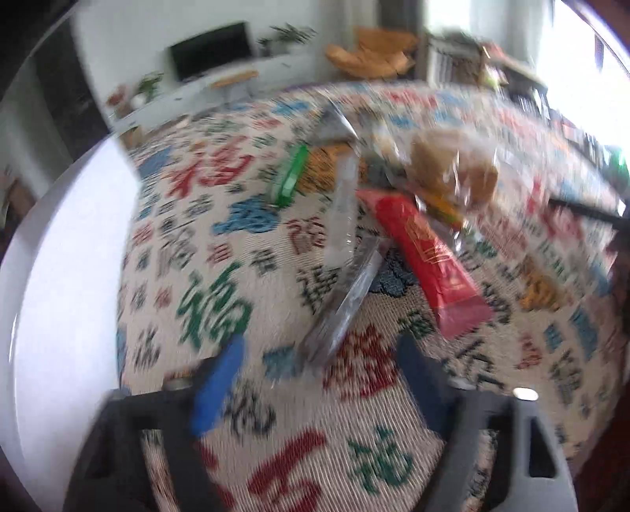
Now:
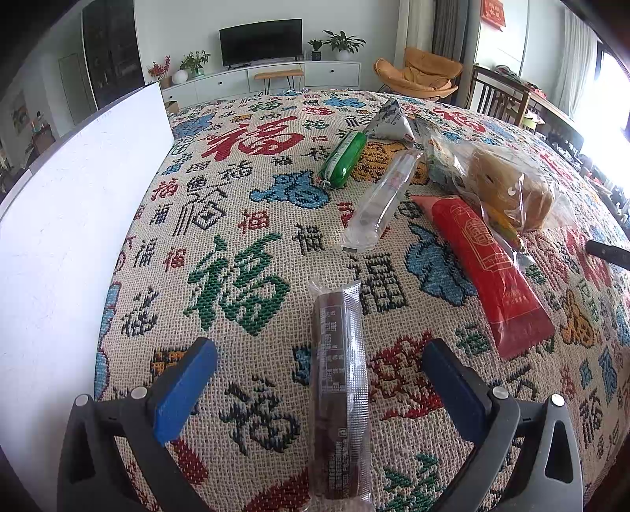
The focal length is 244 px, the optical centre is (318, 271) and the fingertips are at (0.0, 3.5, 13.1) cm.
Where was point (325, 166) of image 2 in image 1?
[273, 187]
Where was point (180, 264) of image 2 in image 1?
[168, 302]
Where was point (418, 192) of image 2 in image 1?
[363, 190]
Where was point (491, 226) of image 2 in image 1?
[431, 215]
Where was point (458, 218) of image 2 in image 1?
[399, 215]
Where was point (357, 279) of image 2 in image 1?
[306, 289]
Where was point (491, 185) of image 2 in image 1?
[430, 172]
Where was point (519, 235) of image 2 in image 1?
[465, 214]
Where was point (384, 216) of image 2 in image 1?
[330, 227]
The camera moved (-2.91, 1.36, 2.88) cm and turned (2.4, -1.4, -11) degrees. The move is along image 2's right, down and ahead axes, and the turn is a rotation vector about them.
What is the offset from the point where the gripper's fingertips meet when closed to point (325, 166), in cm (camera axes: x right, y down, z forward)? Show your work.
Match in image 1: (273, 187)
Lens distortion: too large to triangulate
Depth by eye ≈ 17.5 cm
Right of the camera ≈ 0.5 cm
Down from the camera ≈ -8.0 cm
From the fingertips = (right, down, depth) - fingertips = (0.5, -8.0, 17.5) - (0.0, 3.5, 13.1) = (0.5, -11.5, 4.4) cm
Between the fingers? no
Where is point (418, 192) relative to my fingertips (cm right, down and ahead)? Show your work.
Match in image 1: (363, 190)
Lens distortion: too large to triangulate
Depth by eye ≈ 18.8 cm
Right of the camera ≈ 8.6 cm
Down from the camera ≈ -6.8 cm
From the fingertips = (right, down, depth) - fingertips = (8.6, -6.8, 18.8) - (0.0, 3.5, 13.1) = (8.6, -10.3, 5.7) cm
Between the fingers? no
